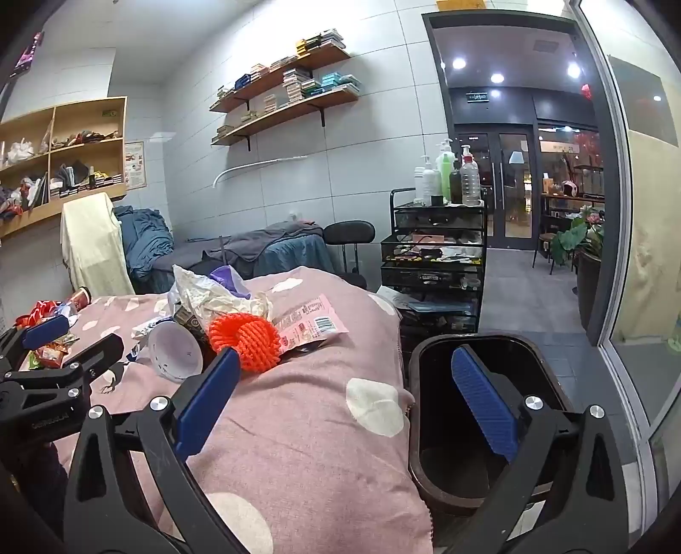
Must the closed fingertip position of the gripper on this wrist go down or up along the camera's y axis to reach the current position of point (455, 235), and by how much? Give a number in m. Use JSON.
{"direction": "up", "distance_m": 0.174}

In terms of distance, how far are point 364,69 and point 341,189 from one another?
30.48 inches

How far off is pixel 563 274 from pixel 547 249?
2.445 ft

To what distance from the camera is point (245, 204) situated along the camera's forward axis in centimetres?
191.6

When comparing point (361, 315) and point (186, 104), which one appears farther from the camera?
point (186, 104)

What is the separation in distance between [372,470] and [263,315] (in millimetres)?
276

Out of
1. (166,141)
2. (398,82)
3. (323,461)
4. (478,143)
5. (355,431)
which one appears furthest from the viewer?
(478,143)

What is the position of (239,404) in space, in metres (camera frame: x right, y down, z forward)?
(-0.102, 0.124, 0.216)

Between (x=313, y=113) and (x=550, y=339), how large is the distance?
210.5 cm

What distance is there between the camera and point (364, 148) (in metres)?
1.360

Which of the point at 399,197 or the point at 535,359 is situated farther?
the point at 399,197

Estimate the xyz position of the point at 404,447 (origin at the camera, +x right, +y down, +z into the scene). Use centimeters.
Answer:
(5.4, 15.8, 20.0)

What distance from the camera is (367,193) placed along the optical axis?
1.442m

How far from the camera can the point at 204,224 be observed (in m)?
2.267

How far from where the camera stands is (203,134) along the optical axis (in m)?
1.930

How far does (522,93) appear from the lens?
272.8 centimetres

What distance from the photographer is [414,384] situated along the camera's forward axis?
310 mm

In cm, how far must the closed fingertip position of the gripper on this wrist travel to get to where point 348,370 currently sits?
15.3

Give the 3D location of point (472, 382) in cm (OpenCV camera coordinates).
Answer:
(5.0, 4.2, 8.8)

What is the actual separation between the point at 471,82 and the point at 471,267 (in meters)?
4.138

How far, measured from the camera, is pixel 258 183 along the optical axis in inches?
70.58

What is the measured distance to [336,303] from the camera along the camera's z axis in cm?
42.2

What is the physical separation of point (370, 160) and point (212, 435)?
145.4 centimetres

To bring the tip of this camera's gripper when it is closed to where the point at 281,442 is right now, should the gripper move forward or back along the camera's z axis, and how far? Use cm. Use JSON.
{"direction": "forward", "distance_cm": 4.0}

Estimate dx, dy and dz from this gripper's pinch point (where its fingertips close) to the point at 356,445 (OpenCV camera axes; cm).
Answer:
(0.8, 10.1, 5.0)

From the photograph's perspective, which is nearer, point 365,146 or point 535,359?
point 535,359

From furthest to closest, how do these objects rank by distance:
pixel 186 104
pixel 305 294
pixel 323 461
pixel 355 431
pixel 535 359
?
pixel 186 104 > pixel 305 294 > pixel 535 359 > pixel 355 431 > pixel 323 461
